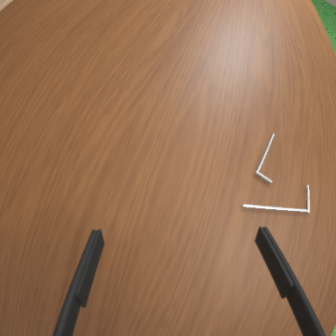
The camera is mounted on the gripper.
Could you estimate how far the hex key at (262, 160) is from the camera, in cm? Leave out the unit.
19.8
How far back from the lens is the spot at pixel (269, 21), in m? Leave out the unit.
0.296
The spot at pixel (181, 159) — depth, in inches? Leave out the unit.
7.8
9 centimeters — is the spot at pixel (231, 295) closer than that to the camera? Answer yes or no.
no
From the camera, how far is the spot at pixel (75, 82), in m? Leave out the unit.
0.226
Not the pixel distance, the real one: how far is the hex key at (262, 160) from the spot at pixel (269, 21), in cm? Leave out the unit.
30.9
